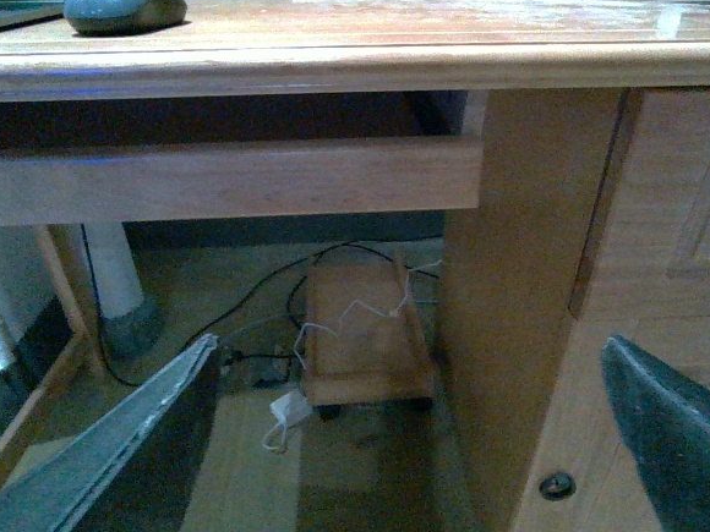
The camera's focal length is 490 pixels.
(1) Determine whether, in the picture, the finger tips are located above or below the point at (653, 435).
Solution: above
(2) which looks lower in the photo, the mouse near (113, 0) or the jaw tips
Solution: the jaw tips
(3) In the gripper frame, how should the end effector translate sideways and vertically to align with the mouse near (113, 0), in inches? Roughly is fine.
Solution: left: 7 in / up: 2 in
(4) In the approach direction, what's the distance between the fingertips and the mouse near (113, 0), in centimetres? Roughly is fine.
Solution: 30 cm
